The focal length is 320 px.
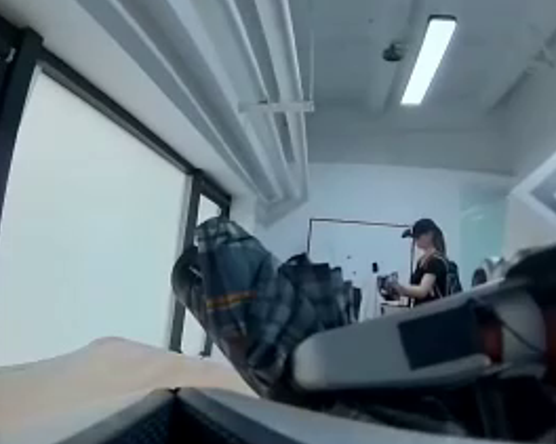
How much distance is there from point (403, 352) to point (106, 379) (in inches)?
31.03

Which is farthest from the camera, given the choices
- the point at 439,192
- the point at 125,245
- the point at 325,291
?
the point at 439,192

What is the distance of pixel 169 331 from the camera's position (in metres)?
2.126

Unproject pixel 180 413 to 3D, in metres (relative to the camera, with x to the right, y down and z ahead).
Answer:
(-0.028, 0.063, 0.091)

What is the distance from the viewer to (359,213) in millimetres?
3780

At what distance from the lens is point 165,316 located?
2.065 metres

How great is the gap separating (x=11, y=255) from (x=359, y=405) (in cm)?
115.7

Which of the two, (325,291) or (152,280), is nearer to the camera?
(325,291)

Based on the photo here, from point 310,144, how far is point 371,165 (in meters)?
0.763

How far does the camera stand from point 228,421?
3.13 inches

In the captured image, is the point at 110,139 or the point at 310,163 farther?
the point at 310,163

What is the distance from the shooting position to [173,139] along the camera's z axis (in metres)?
1.787

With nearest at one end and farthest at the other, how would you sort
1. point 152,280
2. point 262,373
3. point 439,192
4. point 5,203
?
point 262,373
point 5,203
point 152,280
point 439,192

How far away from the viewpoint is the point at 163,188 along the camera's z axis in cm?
193.8

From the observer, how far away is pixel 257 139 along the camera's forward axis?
7.558 feet

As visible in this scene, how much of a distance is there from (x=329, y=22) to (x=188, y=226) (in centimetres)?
218.7

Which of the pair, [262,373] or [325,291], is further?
[325,291]

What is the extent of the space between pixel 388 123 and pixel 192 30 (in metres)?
3.311

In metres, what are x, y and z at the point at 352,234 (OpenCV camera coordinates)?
(0.815, 0.136, 3.623)

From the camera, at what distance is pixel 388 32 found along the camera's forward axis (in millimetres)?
2776

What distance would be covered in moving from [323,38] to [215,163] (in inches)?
69.56

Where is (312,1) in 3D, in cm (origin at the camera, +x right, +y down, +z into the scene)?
(39.3, -179.8, 242.5)

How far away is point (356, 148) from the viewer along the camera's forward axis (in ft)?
12.983
